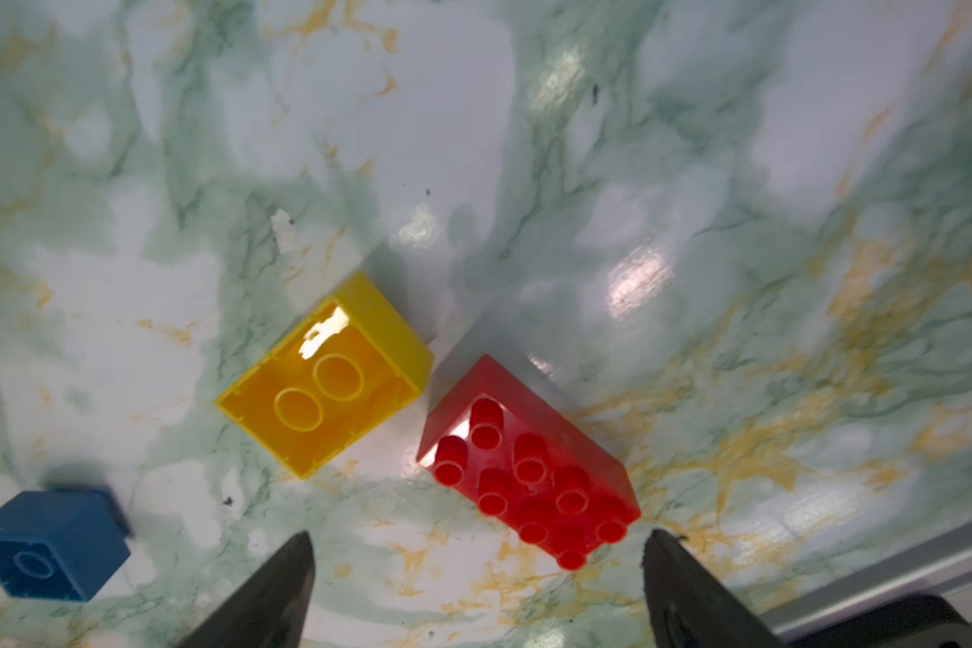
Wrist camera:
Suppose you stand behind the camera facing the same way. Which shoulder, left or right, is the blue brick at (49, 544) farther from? right
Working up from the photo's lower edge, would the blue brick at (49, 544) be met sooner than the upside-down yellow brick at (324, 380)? yes
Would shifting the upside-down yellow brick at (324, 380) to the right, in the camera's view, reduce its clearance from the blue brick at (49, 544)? no
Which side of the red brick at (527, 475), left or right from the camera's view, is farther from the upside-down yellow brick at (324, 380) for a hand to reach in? right
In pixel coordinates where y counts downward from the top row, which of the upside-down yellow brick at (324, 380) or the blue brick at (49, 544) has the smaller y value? the upside-down yellow brick
